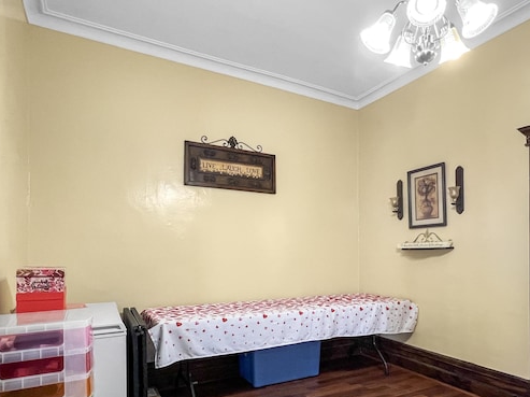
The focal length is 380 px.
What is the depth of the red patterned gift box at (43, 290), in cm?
189.7
